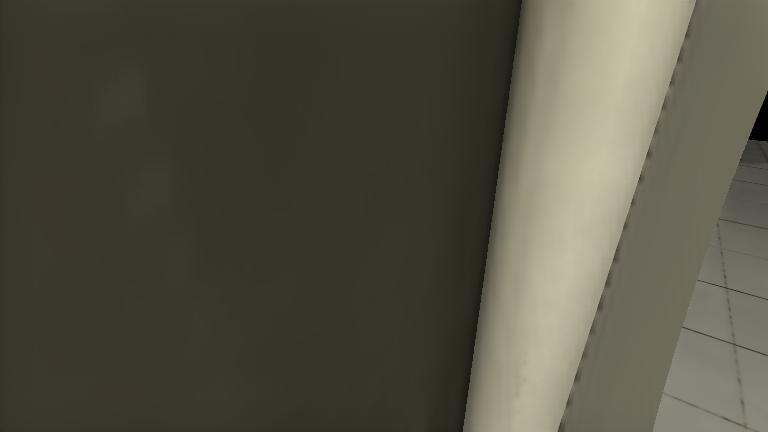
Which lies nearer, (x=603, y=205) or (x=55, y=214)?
(x=55, y=214)

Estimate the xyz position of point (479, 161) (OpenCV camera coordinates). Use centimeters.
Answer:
(7.1, -4.0, 28.6)

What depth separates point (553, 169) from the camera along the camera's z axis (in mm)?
305

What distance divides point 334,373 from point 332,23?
15.6 centimetres

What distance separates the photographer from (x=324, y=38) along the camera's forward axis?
0.13 meters

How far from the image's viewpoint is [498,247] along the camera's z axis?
36.1 cm

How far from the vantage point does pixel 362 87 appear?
152mm

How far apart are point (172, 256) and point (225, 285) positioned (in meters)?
0.02

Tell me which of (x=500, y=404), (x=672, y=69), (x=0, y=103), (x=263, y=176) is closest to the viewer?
(x=0, y=103)

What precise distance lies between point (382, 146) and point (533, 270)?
236 mm

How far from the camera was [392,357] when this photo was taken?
0.809ft

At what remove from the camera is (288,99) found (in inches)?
4.84

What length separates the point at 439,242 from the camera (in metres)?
0.26

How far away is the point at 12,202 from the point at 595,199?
0.32 m

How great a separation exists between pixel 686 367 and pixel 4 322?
1.34 m

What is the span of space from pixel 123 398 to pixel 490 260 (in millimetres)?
319

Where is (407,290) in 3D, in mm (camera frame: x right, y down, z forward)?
(14, 46, 239)

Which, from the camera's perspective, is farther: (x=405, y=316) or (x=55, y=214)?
(x=405, y=316)

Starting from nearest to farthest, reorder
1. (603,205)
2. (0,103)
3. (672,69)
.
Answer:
1. (0,103)
2. (672,69)
3. (603,205)

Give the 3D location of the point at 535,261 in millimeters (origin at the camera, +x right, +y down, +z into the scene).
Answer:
(135, 41, 345)

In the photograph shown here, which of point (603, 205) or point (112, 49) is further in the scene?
point (603, 205)

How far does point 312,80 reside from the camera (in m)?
0.13

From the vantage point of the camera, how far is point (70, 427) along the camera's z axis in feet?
0.31
